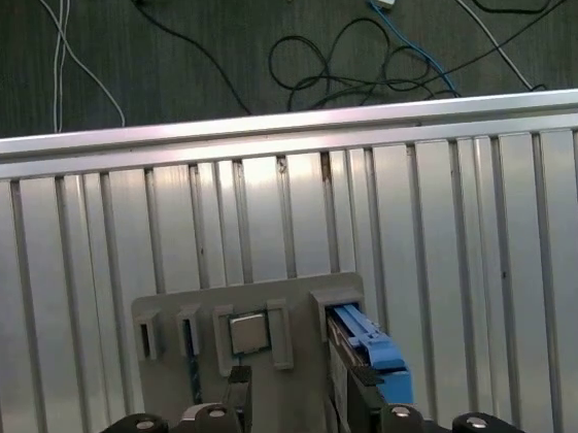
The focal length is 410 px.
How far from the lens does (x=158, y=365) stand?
1.164 ft

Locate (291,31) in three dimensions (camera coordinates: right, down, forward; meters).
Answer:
(0.005, -0.546, 1.217)

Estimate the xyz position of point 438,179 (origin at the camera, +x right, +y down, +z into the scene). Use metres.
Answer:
(0.138, -0.034, 0.384)

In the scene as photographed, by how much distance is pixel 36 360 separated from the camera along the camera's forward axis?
0.360m

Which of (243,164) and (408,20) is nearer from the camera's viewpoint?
(243,164)

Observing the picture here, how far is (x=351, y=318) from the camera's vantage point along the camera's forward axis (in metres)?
0.292

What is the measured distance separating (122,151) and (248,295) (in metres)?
0.175

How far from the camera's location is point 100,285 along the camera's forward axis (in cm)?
36.2

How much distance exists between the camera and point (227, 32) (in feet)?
3.946

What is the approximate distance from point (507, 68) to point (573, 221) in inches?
41.86

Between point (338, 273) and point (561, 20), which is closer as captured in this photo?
point (338, 273)

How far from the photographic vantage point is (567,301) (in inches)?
15.42

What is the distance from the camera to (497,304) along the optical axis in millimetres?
387

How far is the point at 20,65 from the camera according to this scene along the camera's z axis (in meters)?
1.164

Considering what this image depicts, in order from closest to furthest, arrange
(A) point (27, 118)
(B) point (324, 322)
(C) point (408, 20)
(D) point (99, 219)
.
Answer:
1. (B) point (324, 322)
2. (D) point (99, 219)
3. (A) point (27, 118)
4. (C) point (408, 20)

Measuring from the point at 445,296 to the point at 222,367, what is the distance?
0.214m

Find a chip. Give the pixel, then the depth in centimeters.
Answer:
[248, 334], 35.2 centimeters

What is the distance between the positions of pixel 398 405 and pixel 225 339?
0.840 ft
